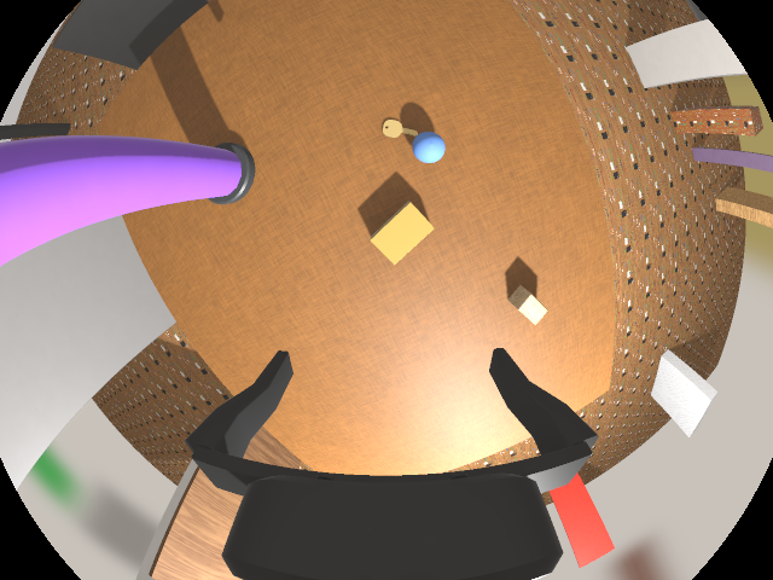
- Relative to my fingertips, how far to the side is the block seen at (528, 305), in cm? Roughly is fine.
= 20 right
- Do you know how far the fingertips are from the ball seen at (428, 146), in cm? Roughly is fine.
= 25
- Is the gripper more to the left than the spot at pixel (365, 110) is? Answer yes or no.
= no
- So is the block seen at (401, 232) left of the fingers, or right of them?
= right
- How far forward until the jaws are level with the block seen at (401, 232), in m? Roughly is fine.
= 0.21
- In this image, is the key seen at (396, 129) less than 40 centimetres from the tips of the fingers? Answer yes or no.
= yes
